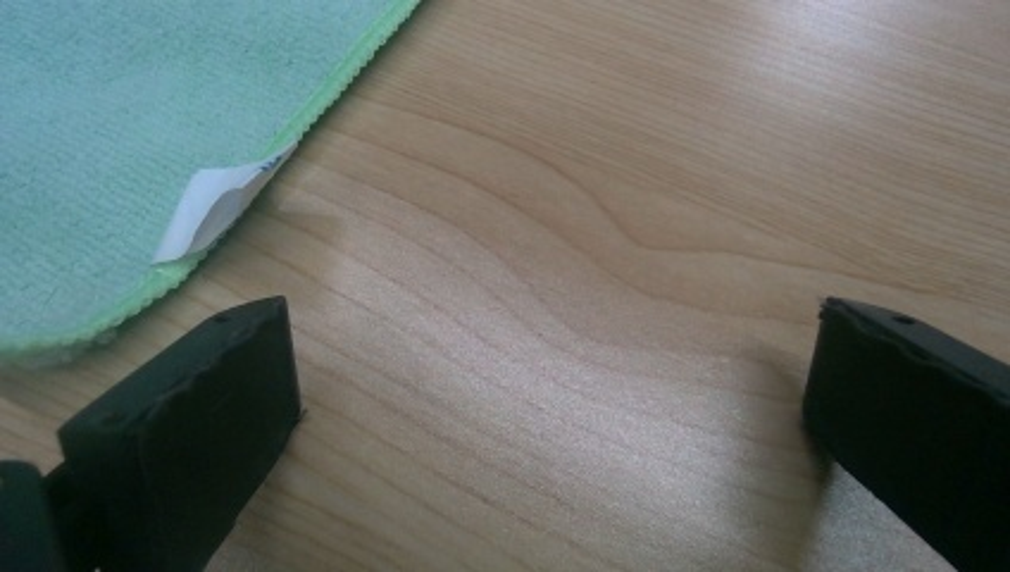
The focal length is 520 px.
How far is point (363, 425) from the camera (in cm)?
9.5
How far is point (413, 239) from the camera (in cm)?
11.3
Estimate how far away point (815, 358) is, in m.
0.082
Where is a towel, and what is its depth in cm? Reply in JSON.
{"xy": [158, 89], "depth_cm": 13.3}
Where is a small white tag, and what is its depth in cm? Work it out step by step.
Position in the image: (222, 189)
Opposite edges: (193, 175), (240, 215)
Span in pixels = √((240 − 193)² + (215 − 175)²) = 62 px
True span ≈ 1.3 cm
Distance = focal length × true span ÷ span in pixels = 520 × 1.3 ÷ 62 = 10.9 cm
